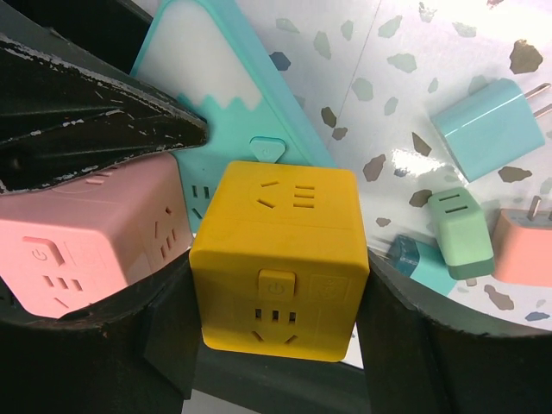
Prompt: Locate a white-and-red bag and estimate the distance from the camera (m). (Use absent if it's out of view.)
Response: absent

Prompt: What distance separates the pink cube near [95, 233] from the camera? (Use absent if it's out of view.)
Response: Looks like 0.118 m.

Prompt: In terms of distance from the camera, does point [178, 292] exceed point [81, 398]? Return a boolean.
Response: True

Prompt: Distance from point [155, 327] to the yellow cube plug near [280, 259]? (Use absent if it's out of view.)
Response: Best guess: 0.041 m.

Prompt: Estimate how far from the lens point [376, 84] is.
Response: 0.206 m, roughly.

